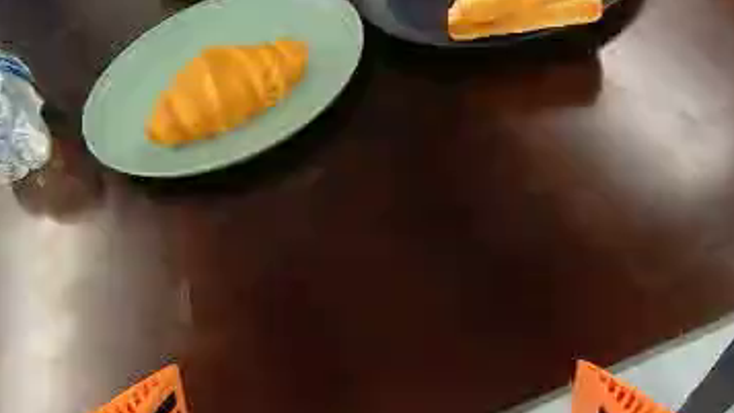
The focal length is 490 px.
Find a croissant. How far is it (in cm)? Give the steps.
Position in the image: (223, 85)
Opposite edges: (149, 119), (307, 49)
Size in the image = sqrt((307 - 149)**2 + (119 - 49)**2) = 173 px
Real size ~ 13.7 cm
Distance from the camera = focal length * real size / size in the image = 490 * 13.7 / 173 = 38.8 cm
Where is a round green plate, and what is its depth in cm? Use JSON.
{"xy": [260, 13], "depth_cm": 48.1}
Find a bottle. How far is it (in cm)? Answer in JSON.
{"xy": [3, 140], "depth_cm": 39.8}
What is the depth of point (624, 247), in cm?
26.9
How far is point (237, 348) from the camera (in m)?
0.286
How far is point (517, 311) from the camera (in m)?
0.262
